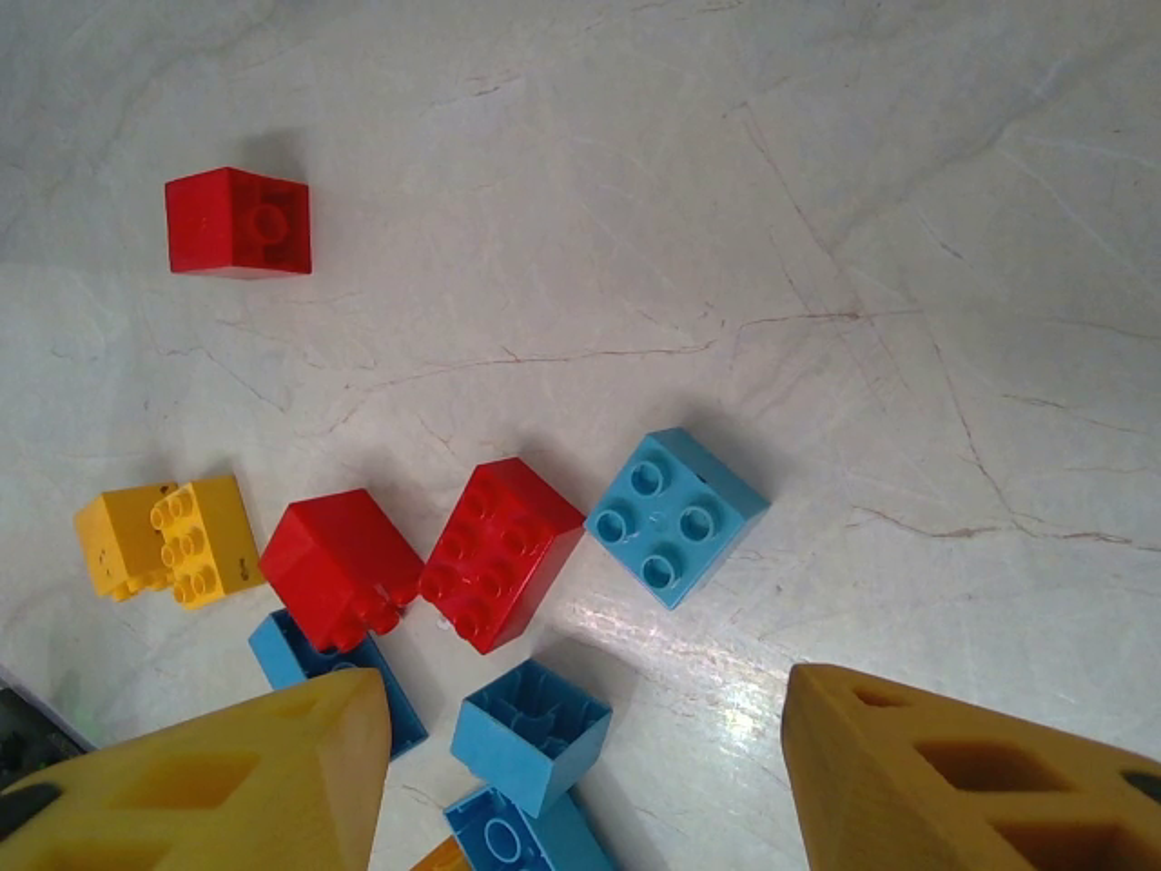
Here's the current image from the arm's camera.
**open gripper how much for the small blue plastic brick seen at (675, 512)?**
Looks like 0.032 m.

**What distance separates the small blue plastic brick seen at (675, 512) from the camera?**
Estimated at 0.171 m.

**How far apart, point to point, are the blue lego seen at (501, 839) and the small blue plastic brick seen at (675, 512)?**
0.118 m or so.

